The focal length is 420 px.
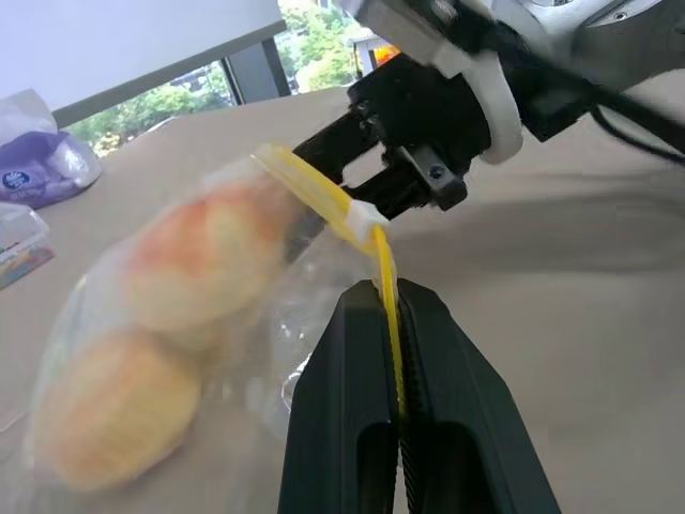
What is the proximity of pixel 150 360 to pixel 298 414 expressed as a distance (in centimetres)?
12.5

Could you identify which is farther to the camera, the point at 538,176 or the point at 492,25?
the point at 538,176

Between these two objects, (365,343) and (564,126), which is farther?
(564,126)

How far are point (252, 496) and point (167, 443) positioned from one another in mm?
46

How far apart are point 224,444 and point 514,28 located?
0.196 m

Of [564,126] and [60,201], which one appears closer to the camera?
[564,126]

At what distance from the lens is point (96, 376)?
0.515 ft

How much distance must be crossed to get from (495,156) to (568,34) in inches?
2.31

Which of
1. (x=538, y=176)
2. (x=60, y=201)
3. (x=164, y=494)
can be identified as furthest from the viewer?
(x=60, y=201)

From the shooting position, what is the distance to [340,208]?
4.46 inches

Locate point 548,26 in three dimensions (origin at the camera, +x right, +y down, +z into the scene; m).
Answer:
(0.085, -0.096, 0.171)

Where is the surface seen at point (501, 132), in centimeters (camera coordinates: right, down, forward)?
(6.4, -5.1, 16.8)

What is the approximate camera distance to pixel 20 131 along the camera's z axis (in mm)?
507

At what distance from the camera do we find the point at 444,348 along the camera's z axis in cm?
6.9

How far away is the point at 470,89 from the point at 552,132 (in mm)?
47

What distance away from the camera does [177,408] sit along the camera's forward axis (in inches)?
6.54

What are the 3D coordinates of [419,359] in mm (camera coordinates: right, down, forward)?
(12, 16, 68)

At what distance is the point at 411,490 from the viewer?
0.069 m

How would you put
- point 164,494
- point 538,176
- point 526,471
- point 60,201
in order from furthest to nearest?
point 60,201 → point 538,176 → point 164,494 → point 526,471

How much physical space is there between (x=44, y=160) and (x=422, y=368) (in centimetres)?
59.2

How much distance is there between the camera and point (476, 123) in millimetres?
171

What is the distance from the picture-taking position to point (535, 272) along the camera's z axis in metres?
0.177

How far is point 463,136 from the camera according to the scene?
0.573 feet
